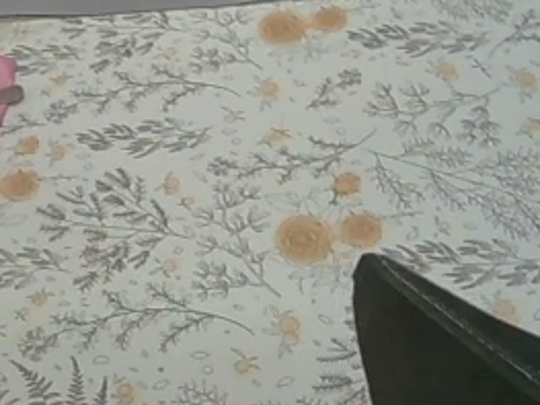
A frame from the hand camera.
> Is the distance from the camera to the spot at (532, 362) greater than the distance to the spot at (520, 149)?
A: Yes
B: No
B
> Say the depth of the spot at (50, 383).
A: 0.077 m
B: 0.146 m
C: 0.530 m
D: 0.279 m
C
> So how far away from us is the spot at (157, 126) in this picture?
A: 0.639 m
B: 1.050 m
A
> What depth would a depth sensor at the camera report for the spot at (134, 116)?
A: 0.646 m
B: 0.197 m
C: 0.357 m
A
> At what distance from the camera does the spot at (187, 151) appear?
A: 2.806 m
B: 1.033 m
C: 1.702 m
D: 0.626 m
D
